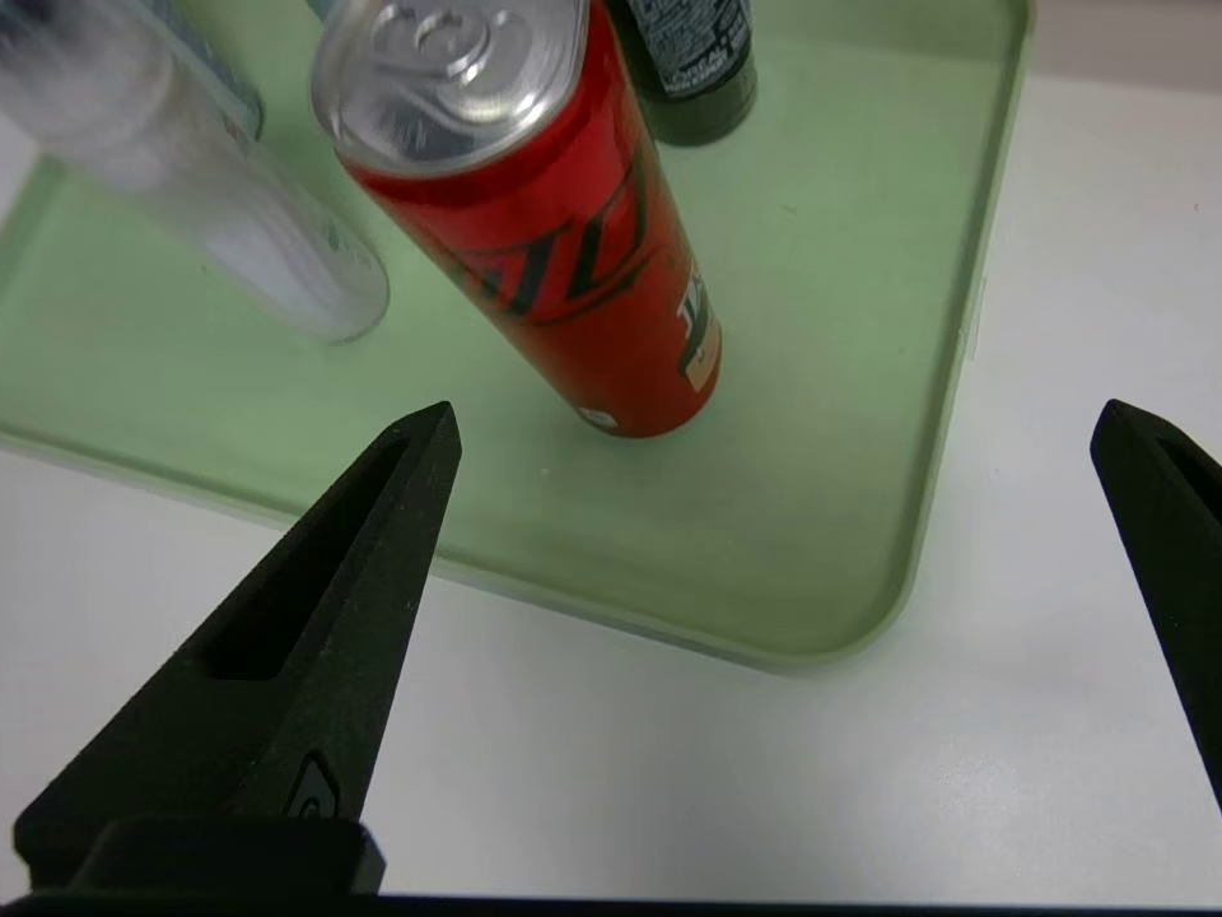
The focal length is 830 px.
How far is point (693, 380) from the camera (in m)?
0.256
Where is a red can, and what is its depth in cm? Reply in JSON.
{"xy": [471, 91], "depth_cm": 14.5}
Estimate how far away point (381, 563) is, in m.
0.090
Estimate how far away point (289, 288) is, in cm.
26.6
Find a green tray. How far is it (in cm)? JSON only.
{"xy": [721, 536], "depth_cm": 26.5}
